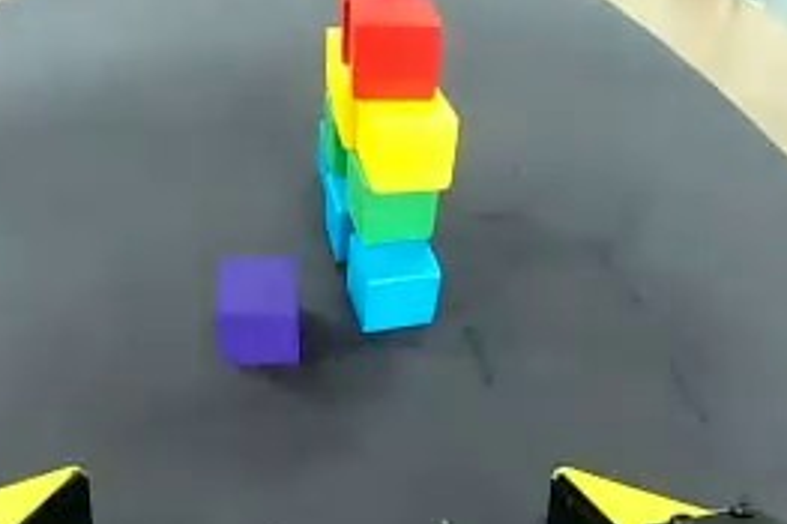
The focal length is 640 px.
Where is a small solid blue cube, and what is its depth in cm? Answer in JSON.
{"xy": [393, 276], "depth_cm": 24.1}
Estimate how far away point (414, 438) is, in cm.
21.9
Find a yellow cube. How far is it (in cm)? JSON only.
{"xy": [405, 142], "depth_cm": 21.7}
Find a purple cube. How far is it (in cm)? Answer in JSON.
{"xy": [258, 291], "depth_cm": 23.2}
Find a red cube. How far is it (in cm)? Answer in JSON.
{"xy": [393, 31], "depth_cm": 20.5}
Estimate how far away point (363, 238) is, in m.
0.245
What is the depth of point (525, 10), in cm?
55.9
